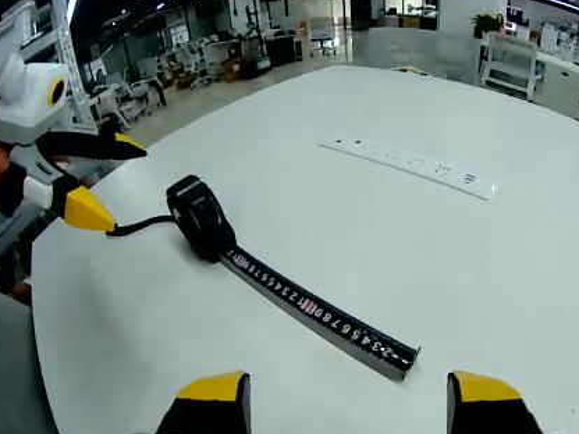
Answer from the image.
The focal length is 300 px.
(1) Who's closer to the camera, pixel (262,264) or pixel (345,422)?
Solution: pixel (345,422)
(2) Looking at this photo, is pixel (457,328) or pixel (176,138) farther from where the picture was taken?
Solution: pixel (176,138)
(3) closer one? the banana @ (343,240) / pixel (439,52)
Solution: This image doesn't seem to have a banana in it.
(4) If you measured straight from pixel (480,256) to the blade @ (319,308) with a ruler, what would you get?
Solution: 7.2 inches
